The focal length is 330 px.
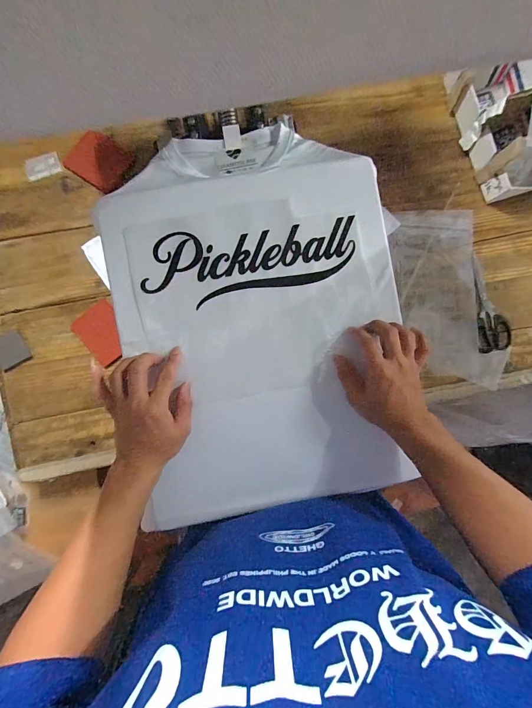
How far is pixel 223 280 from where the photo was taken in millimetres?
447

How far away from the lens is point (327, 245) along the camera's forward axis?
45.7 cm

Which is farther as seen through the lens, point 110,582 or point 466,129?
point 466,129

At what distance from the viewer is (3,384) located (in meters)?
0.564

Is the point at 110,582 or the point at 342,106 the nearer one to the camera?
the point at 110,582

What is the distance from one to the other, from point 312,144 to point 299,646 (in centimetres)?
58.5

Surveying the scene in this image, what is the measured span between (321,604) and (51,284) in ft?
1.974

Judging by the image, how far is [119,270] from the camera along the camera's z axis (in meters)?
0.441

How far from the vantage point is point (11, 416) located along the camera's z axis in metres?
0.568

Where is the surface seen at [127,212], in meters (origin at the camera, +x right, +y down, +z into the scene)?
(-0.189, -0.193, 0.447)

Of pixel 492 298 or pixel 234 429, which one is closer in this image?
pixel 234 429

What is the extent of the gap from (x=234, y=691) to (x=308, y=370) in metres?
0.336

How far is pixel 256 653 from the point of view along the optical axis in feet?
0.674

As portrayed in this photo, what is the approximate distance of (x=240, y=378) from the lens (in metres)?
0.456

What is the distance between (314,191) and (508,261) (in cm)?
42.3

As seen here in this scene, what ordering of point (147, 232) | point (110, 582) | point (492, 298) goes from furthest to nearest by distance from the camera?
point (492, 298) → point (147, 232) → point (110, 582)

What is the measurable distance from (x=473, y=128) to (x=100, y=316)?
0.734 metres

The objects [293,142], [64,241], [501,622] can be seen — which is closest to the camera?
[501,622]

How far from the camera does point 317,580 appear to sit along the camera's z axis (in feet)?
0.895

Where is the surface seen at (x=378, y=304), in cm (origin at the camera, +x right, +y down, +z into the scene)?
(15.9, -7.0, 46.4)

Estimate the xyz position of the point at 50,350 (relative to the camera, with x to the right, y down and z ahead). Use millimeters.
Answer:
(-370, -7, 563)

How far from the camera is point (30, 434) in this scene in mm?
577

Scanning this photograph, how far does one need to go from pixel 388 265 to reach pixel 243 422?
0.297 meters
